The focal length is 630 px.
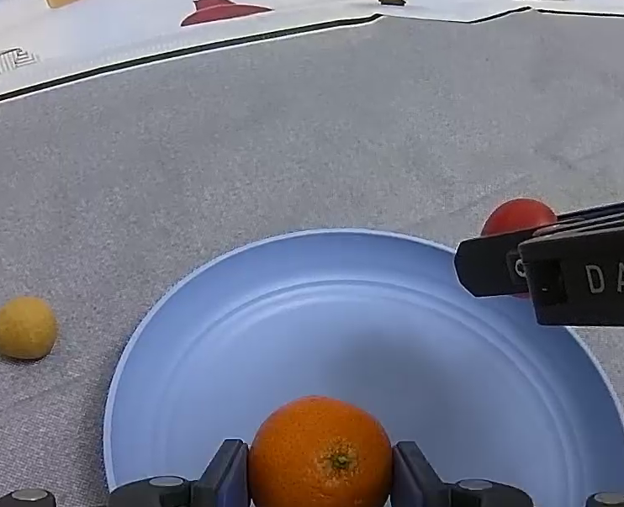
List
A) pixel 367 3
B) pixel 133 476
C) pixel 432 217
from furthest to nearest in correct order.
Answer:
1. pixel 367 3
2. pixel 432 217
3. pixel 133 476

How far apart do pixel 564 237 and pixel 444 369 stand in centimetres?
14.7

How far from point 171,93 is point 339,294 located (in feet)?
0.635

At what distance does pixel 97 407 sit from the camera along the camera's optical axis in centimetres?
23.1

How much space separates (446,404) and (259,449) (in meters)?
0.131

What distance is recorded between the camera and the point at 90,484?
20.5 cm

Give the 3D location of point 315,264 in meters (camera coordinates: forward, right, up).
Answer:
(0.280, 0.002, -0.005)

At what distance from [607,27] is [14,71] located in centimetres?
60.7

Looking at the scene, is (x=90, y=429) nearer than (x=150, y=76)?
Yes

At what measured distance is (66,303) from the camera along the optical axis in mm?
264

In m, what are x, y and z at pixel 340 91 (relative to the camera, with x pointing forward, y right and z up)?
(0.416, 0.019, 0.110)

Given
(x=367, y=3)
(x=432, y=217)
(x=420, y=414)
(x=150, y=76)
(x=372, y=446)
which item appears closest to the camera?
(x=372, y=446)

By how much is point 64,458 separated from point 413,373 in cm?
14.5

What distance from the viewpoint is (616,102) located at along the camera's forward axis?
482mm

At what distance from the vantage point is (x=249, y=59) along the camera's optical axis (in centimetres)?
43.2

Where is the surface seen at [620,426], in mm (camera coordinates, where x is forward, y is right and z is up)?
(225, 125, -68)

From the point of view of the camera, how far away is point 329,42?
0.465 metres

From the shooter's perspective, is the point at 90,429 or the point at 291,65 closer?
the point at 90,429

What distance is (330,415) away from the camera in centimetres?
14.0

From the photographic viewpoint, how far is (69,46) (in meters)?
0.418

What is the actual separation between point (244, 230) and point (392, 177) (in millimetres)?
98

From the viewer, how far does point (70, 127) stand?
35.2cm

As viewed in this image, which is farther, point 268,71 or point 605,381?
point 268,71
